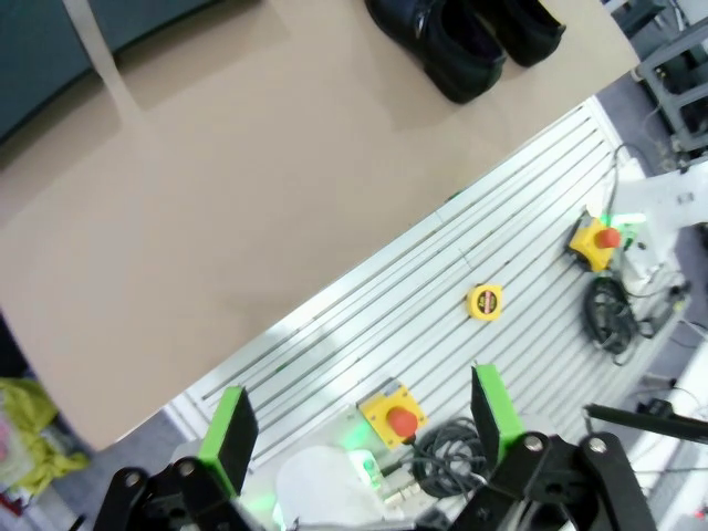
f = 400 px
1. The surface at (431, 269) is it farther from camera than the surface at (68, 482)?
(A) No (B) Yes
A
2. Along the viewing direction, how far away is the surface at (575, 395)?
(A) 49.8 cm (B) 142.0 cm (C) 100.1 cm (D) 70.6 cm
D
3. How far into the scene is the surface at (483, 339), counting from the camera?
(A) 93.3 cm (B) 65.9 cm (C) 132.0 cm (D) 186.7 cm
B
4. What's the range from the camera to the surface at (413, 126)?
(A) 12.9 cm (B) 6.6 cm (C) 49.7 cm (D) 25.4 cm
C
